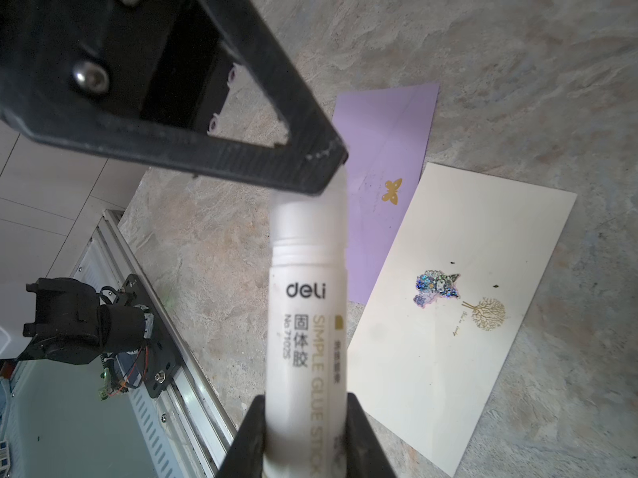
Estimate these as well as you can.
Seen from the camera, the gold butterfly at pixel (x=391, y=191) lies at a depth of 28.2 cm.
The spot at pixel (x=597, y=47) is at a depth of 24.3 cm.
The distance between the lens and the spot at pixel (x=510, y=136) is 25.1 cm.
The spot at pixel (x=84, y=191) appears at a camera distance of 51.9 cm.
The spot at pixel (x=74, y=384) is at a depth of 45.0 cm.
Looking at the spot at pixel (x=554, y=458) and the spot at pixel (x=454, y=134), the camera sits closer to the spot at pixel (x=554, y=458).
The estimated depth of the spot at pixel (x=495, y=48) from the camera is 27.8 cm.
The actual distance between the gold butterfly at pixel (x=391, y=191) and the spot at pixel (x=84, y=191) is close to 60.4 cm.
